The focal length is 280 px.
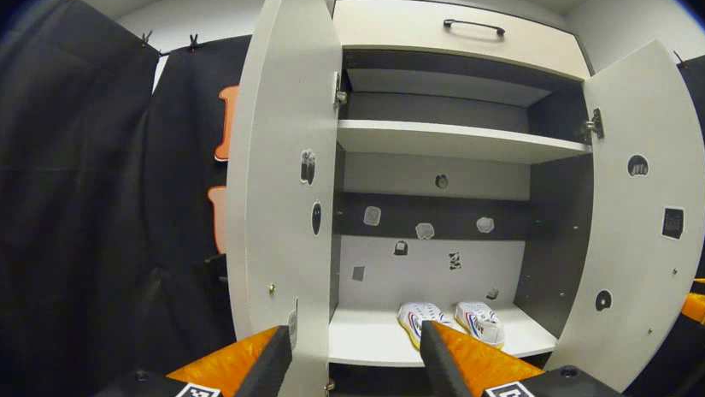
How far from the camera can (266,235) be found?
7.18 inches

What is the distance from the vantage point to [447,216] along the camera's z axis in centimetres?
67.6

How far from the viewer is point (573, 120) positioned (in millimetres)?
418

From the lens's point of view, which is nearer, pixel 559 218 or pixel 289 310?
pixel 289 310

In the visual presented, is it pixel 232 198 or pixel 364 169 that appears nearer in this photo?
pixel 232 198

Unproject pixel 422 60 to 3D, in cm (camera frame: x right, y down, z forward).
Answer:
(12.9, -29.1, 43.5)

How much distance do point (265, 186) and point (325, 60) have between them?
0.746ft

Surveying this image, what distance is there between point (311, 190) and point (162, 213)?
0.749 meters

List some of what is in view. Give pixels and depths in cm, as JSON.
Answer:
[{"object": "shoe cabinet", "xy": [457, 139], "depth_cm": 46.5}]

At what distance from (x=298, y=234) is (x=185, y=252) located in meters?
0.774

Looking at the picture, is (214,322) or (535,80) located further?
(214,322)

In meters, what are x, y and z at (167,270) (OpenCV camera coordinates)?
(-0.625, 0.274, 0.742)

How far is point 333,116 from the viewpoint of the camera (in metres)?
0.381

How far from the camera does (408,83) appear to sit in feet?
1.886

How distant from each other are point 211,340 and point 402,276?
0.753m

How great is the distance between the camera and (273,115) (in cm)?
18.1

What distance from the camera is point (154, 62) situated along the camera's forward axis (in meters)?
0.692

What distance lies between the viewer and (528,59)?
0.364m
